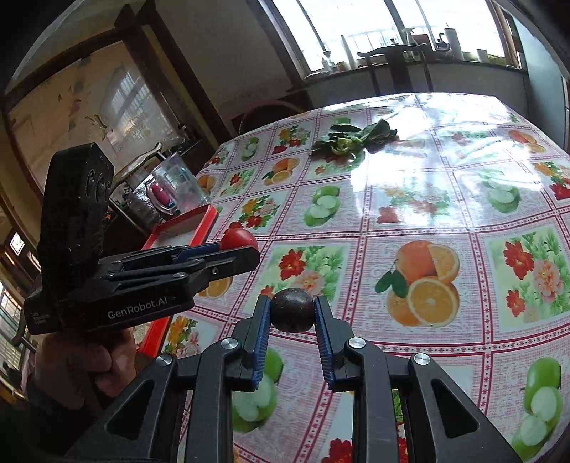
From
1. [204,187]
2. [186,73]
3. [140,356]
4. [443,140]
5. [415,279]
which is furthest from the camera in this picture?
[186,73]

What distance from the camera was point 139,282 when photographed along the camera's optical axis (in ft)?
0.30

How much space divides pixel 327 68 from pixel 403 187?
5.203 feet

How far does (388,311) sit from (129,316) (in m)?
0.18

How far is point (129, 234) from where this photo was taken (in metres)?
1.08

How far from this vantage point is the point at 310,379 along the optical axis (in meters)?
0.15

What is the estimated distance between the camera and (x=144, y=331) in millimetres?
232

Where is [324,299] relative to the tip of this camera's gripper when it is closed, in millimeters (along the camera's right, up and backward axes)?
(17, 7, 13)

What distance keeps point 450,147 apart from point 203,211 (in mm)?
476

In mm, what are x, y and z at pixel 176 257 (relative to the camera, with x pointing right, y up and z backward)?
(-95, -11, -166)

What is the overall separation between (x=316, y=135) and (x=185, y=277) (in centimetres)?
45.8

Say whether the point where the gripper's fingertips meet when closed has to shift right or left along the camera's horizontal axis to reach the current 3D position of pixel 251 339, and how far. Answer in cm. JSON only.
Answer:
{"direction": "left", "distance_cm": 1.7}

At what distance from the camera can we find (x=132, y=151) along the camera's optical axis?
4.927 ft

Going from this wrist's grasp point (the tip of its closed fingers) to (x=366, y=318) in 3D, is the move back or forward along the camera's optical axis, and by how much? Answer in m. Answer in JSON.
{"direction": "forward", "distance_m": 0.041}

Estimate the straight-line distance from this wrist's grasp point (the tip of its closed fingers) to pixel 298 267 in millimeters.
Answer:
116

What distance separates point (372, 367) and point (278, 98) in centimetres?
192.4

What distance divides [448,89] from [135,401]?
5.570 feet

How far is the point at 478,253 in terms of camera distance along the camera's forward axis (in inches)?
6.04

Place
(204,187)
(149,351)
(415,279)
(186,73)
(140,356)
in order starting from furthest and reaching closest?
(186,73) > (204,187) > (140,356) > (149,351) > (415,279)

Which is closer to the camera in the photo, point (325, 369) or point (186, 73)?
point (325, 369)

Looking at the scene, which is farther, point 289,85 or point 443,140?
point 289,85

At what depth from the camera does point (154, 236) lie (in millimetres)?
470

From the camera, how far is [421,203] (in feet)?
0.75

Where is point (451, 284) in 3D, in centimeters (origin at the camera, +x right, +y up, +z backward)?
(14.0, -3.4, -15.1)

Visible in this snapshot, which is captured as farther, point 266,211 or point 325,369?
point 266,211

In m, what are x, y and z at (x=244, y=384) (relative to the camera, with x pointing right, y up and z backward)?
(-0.016, -0.049, -0.065)

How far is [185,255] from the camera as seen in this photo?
0.17 metres
